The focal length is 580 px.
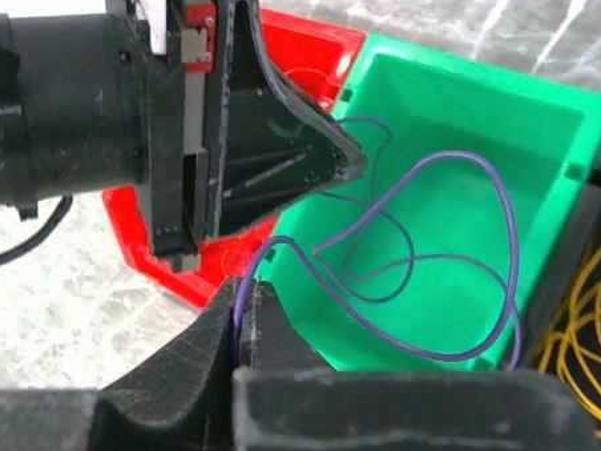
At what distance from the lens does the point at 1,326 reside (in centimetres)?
47.6

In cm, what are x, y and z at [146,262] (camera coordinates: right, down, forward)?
(-10.2, 2.5, 37.7)

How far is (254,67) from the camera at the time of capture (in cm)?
18.0

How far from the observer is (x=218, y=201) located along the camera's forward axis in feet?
0.669

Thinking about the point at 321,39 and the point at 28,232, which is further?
the point at 28,232

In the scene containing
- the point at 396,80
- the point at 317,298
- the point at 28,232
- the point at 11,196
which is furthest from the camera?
the point at 28,232

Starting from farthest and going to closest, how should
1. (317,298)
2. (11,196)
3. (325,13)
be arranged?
1. (325,13)
2. (317,298)
3. (11,196)

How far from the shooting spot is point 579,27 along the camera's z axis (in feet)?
1.084

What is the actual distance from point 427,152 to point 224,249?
0.147 m

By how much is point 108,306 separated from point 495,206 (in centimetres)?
28.4

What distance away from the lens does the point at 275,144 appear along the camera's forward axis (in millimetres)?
220

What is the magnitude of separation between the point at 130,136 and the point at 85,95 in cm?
1.7

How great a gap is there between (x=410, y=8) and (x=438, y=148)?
100 mm

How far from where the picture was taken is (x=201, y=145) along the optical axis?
0.178 m

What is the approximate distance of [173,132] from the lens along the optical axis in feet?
0.540

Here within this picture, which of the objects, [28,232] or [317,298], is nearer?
[317,298]

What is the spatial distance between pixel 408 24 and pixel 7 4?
0.309 meters

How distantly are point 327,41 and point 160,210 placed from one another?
16.8cm

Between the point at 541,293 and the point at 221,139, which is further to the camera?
the point at 541,293

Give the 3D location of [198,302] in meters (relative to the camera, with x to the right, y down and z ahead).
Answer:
(-0.064, 0.048, 0.356)

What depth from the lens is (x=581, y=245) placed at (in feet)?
0.766

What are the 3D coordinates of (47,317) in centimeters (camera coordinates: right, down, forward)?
(-20.5, 7.4, 45.6)

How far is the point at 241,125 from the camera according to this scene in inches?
8.01
